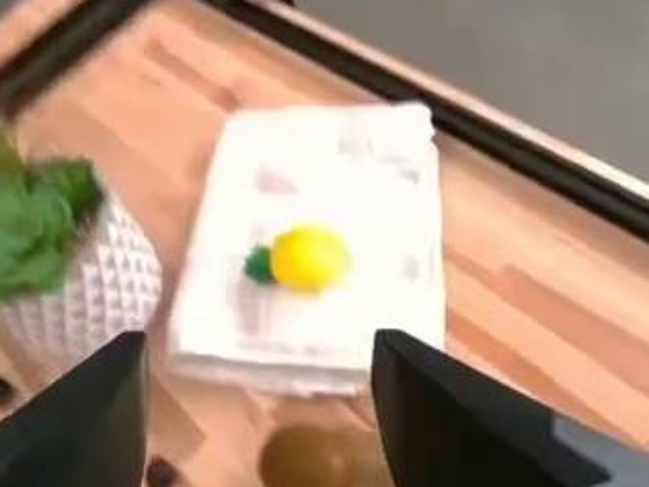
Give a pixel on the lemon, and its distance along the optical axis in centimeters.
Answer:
[311,257], 48.3 centimeters

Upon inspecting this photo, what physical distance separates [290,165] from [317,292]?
0.13 metres

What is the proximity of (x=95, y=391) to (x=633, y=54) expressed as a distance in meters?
1.88

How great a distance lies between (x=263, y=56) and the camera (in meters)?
0.69

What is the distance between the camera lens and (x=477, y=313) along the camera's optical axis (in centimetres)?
51.0

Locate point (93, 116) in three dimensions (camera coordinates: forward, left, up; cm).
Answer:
(69.4, 25.1, 13.9)

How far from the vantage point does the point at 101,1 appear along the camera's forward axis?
2.575 ft

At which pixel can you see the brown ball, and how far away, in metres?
(311,461), 0.422 metres

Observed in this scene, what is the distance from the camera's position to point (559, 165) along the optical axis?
0.55 metres

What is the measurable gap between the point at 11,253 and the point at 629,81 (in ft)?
5.28

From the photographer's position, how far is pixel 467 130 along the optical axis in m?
0.58

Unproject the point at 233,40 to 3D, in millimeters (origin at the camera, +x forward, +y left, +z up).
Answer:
(714, 100, 220)

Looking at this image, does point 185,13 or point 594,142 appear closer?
point 185,13

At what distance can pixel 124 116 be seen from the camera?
68.5 cm

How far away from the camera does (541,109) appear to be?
5.543ft

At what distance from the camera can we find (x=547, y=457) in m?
0.07

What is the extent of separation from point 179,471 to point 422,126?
32.9 centimetres

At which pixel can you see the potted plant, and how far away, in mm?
(40, 253), 418 mm

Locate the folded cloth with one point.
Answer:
(327, 181)

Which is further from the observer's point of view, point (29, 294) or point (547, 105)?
point (547, 105)

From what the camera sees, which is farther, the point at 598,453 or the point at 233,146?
the point at 233,146
